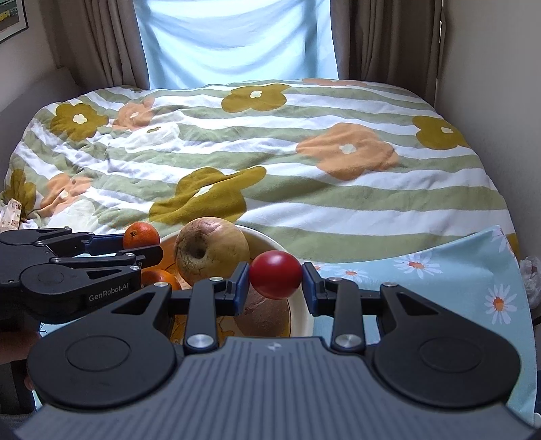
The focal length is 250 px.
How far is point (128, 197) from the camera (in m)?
0.64
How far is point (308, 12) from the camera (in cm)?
101.4
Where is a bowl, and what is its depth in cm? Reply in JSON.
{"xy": [301, 321], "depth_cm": 19.5}
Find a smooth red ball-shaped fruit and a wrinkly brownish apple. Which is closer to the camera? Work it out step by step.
Smooth red ball-shaped fruit: pixel (275, 271), depth ~ 12.7 cm
Wrinkly brownish apple: pixel (211, 246), depth ~ 20.8 cm
Depths: 12.7 < 20.8
Answer: smooth red ball-shaped fruit
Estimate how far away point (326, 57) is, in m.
1.20
